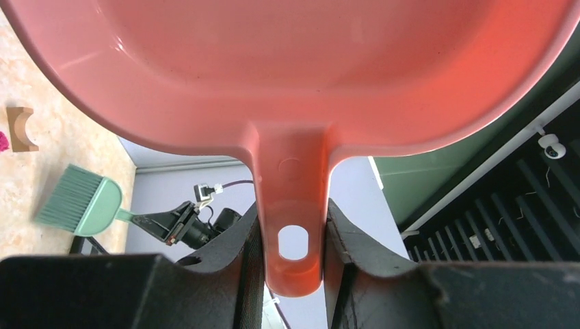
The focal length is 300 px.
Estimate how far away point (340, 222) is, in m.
0.109
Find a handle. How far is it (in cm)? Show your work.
Pixel: (291, 164)
Opposite edges: (258, 210), (325, 210)
Size in the image = 325 − 258 = 67 px
True size ≈ 2.4 cm
Depth = focal length × true size / size in the image = 300 × 2.4 / 67 = 10.7 cm
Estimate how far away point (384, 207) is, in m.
0.999
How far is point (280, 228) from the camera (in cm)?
11.1
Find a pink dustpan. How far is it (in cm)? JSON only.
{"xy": [297, 85], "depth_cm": 11.2}
